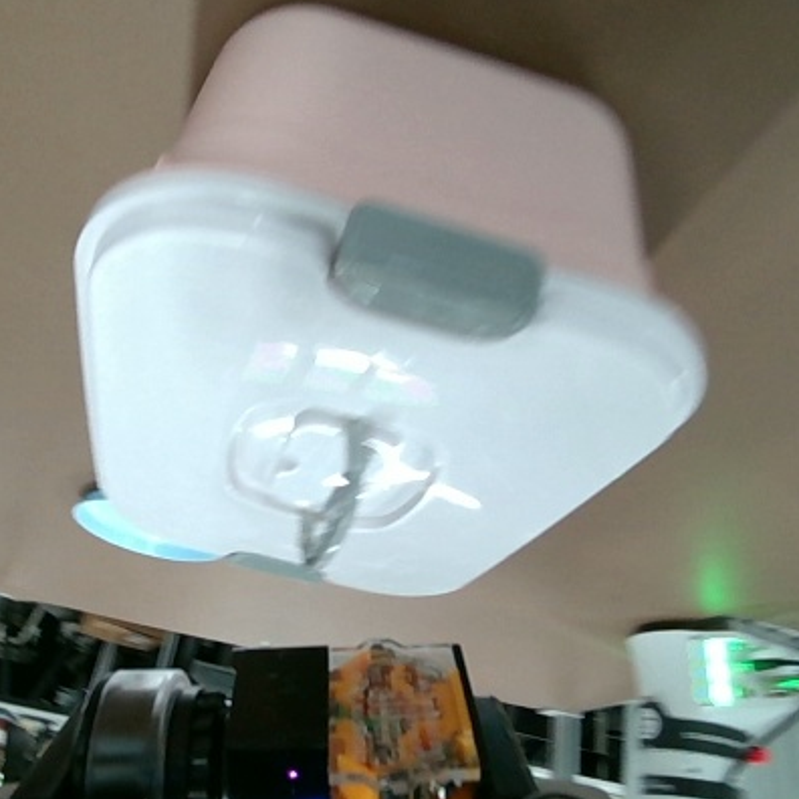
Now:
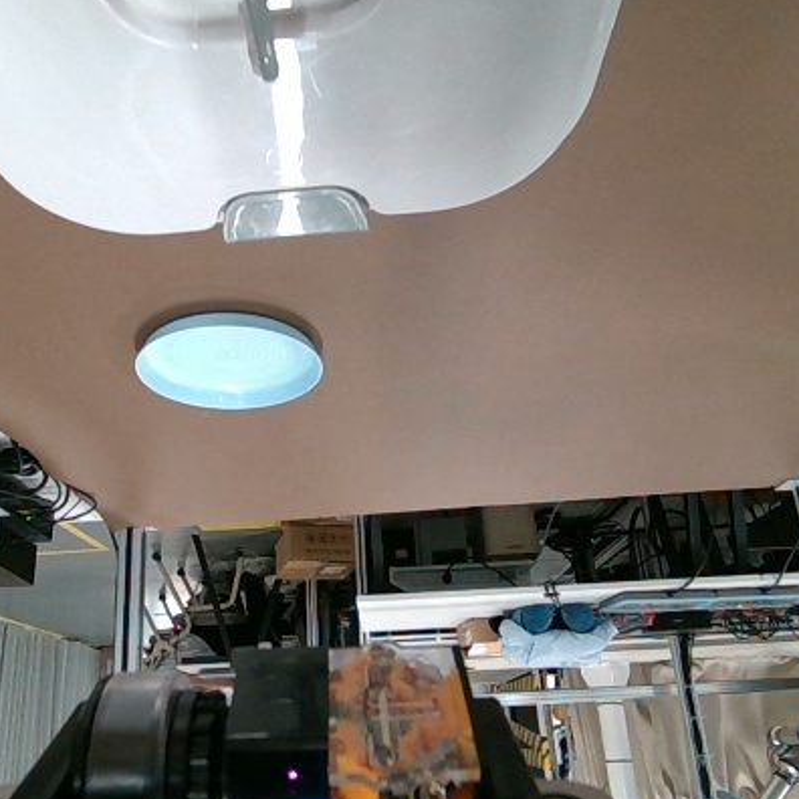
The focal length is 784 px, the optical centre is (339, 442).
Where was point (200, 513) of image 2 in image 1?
[58, 597]
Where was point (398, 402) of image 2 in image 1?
[272, 582]
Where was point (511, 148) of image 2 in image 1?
[420, 585]
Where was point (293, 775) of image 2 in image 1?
moved
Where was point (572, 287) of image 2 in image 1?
hidden
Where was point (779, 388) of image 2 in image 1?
[559, 654]
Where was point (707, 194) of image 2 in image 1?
[538, 547]
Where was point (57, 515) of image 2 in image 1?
out of view
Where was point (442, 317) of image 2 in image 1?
hidden
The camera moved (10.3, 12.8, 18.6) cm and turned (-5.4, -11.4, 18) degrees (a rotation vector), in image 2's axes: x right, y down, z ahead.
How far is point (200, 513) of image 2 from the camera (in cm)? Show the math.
Same point in image 1: (58, 597)
Lens distortion: small
Without the rotation = (58, 597) rotated by (5.4, 11.4, -18) degrees = (271, 568)
Shift in x = 271 - 200 = 71 px
Pixels from centre = 271 - 339 = -68 px
Depth = (focal length · move right - pixels from centre · move ahead) / shift = (784 · 10.3 - (-68) · 18.6) / 71 = (8075.2 - (-1264.8)) / 71 = 9340 / 71 = 131.5 cm
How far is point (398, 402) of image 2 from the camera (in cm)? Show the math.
Same point in image 1: (272, 582)
Lens distortion: small
Without the rotation = (272, 582) rotated by (5.4, 11.4, -18) degrees = (461, 498)
Shift in y = 498 - 402 = 96 px
Pixels from centre = 498 - 442 = 56 px
Depth = (focal length · move down - pixels from centre · move ahead) / shift = (784 · 12.8 - 56 · 18.6) / 96 = (10035.2 - 1041.6) / 96 = 8993.6 / 96 = 93.7 cm
